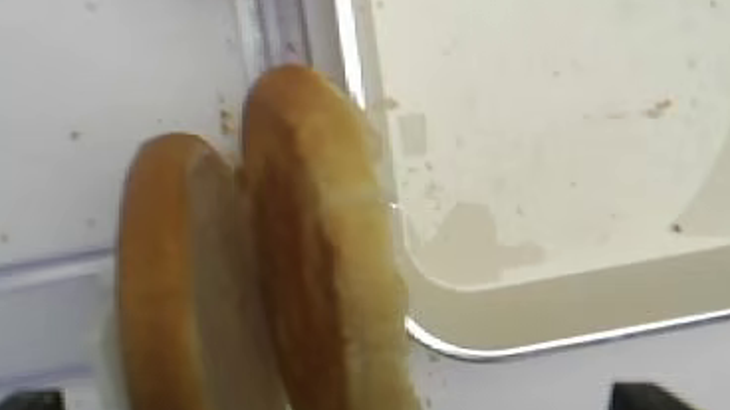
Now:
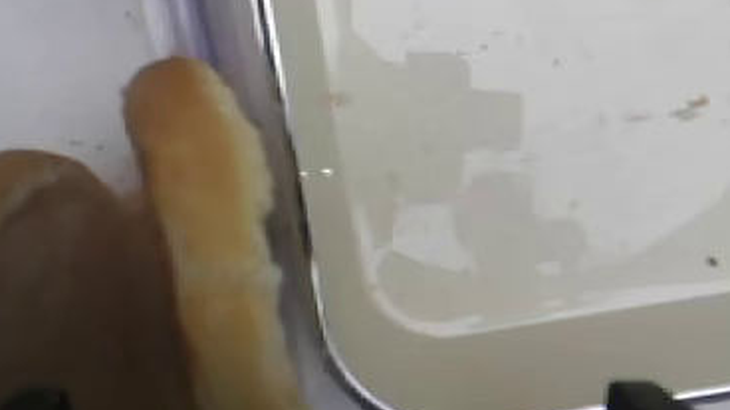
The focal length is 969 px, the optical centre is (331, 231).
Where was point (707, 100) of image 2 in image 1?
[670, 102]
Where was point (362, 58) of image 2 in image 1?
[408, 71]
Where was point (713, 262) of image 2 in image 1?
[677, 229]
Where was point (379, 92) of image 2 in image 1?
[422, 97]
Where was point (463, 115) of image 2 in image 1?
[485, 115]
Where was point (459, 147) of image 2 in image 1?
[482, 140]
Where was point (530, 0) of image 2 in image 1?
[536, 27]
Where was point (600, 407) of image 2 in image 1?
[597, 336]
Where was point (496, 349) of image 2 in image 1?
[513, 299]
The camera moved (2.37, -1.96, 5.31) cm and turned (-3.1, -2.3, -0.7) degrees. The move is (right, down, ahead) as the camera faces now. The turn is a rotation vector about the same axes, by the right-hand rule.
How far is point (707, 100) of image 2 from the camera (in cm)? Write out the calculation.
In image 1: (670, 102)
Lens distortion: small
Corrected for the turn = (670, 102) rotated by (3.1, 2.3, 0.7) degrees = (719, 50)
Parallax in y = 50 - 100 = -50 px
Pixels from centre = 50 - 231 = -181 px
Depth = (focal length · move down - pixels from centre · move ahead) / parallax = (969 · (-1.96) - (-181) · 5.31) / (-50) = (-1899.24 - (-961.11)) / (-50) = -938.13 / (-50) = 18.8 cm
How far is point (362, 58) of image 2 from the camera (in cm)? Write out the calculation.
In image 1: (408, 71)
Lens distortion: small
Corrected for the turn = (408, 71) rotated by (3.1, 2.3, 0.7) degrees = (451, 17)
Parallax in x = 451 - 362 = 89 px
Pixels from centre = 451 - 331 = 120 px
Depth = (focal length · move right - pixels from centre · move ahead) / parallax = (969 · 2.37 - 120 · 5.31) / 89 = (2296.53 - 637.2) / 89 = 1659.33 / 89 = 18.6 cm
